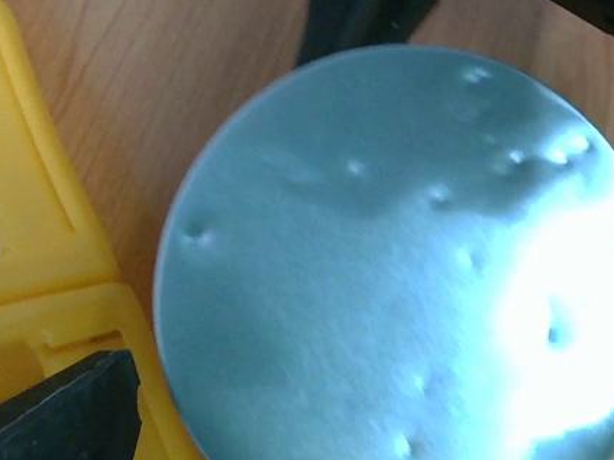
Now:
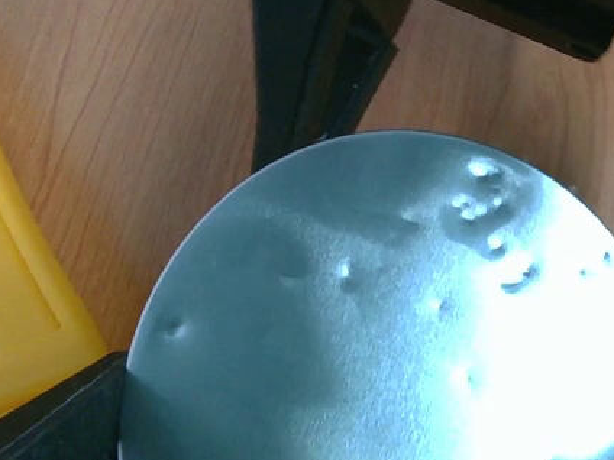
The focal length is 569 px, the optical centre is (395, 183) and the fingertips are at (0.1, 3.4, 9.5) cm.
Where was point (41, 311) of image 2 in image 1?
[56, 214]
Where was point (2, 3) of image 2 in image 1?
out of view
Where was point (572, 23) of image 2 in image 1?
out of view
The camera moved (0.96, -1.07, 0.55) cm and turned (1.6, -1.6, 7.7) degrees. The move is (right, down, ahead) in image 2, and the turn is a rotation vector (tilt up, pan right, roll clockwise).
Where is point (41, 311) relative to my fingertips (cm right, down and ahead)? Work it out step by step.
Match in image 1: (56, 214)
Lens distortion: small
Corrected for the turn = (56, 214) rotated by (-1.6, 1.6, -7.7) degrees = (84, 273)
Parallax in x = 84 − 41 = 43 px
Pixels from centre = 84 − 395 = -311 px
Depth = (focal length × move right − pixels from centre × move ahead) ÷ parallax = (569 × 0.96 − (-311) × 0.55) ÷ 43 = (546.24 − (-171.05)) ÷ 43 = 717.29 ÷ 43 = 16.7 cm
Right of the camera ≈ -10.6 cm
Down from the camera ≈ 3.8 cm
From the fingertips = (right, down, depth) − fingertips = (-10.6, 3.8, 16.7) − (0.1, 3.4, 9.5) = (-10.7, 0.4, 7.2) cm
Between the fingers? no
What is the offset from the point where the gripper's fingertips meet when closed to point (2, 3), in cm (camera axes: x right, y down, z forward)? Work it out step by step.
Match in image 1: out of view, so can't triangulate
Depth ≈ 25.5 cm
Right of the camera ≈ -17.9 cm
Down from the camera ≈ -8.2 cm
From the fingertips = (right, down, depth) − fingertips = (-17.9, -8.2, 25.5) − (0.1, 3.4, 9.5) = (-18.0, -11.6, 16.0) cm
Between the fingers? no
